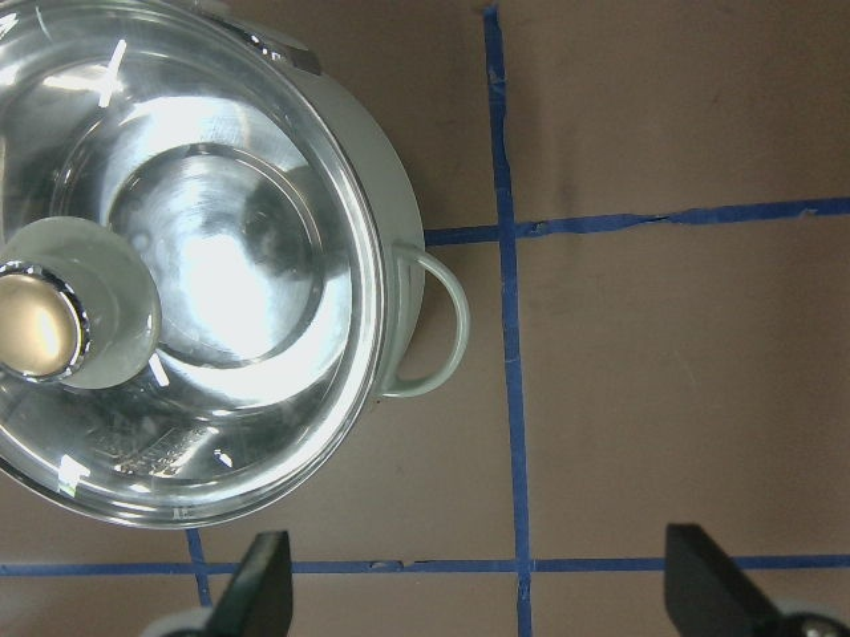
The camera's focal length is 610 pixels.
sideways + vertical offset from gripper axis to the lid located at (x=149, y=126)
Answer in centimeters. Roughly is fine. 16 cm left / 14 cm up
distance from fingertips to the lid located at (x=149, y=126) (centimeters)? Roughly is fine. approximately 27 cm
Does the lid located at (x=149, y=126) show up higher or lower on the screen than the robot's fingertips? higher
